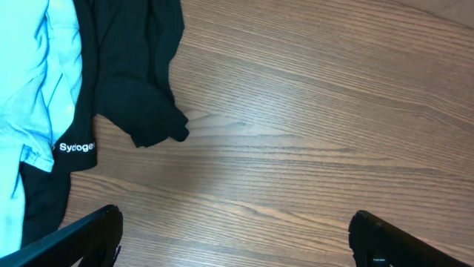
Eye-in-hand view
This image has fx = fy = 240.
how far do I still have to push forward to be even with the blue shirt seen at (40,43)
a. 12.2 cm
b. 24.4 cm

b

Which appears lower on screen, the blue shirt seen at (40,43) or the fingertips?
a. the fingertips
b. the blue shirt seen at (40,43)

a

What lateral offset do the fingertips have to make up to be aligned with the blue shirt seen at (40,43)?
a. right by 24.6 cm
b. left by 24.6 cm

b

